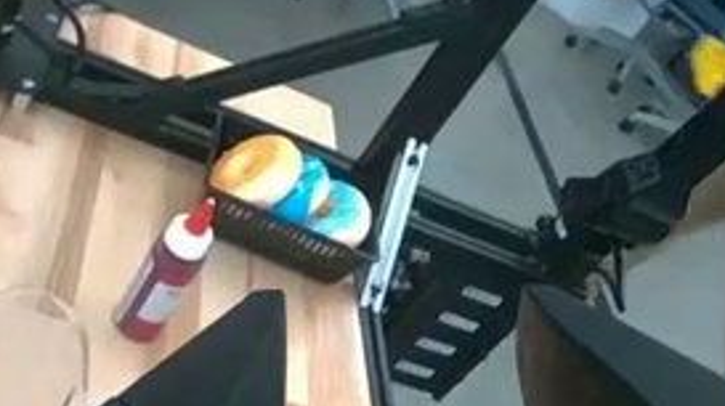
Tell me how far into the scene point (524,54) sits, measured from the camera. Around 416.3 centimetres.
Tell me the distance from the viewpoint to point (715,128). I'd say 77.6 centimetres.
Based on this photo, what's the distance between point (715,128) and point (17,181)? My estimate is 59.2 centimetres.
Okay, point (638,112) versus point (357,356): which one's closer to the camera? The closer one is point (357,356).
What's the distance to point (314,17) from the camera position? Maybe 306.3 centimetres.
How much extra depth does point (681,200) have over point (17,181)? 19.7 centimetres behind.
